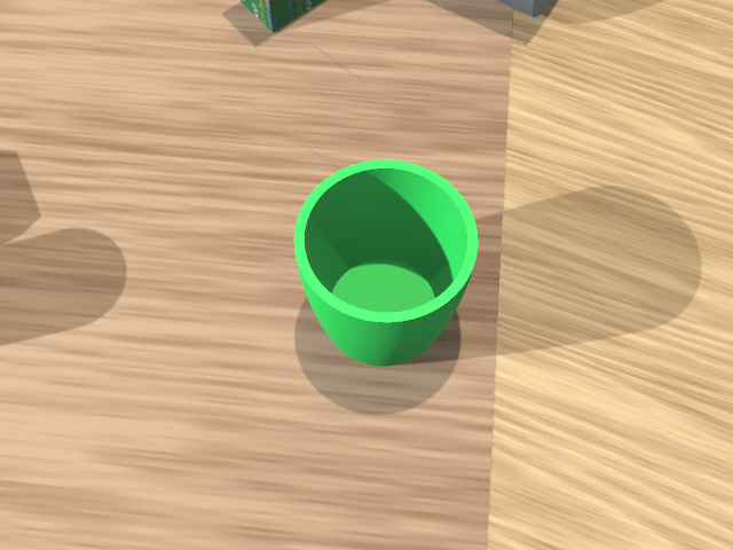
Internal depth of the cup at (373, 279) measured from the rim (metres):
0.050m
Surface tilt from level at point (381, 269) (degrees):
0 degrees
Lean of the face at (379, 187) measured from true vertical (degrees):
3 degrees
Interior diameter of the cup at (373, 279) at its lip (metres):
0.048m
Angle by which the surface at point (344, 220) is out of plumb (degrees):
6 degrees
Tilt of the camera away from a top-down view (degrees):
26 degrees
